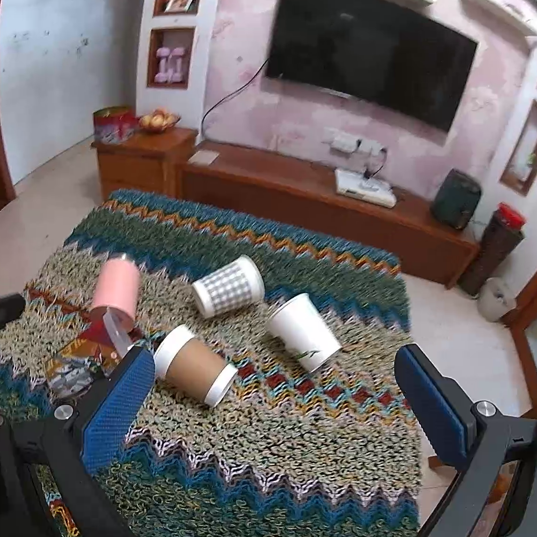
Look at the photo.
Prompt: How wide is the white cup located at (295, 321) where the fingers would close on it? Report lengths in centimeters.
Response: I'd estimate 6.1 centimeters.

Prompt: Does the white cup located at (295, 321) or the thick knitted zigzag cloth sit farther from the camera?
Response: That's the white cup.

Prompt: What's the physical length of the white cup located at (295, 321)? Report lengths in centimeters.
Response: Roughly 8.7 centimeters at its longest.

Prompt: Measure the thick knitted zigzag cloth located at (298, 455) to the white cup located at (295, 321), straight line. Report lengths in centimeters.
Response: Around 16.5 centimeters, point to point.

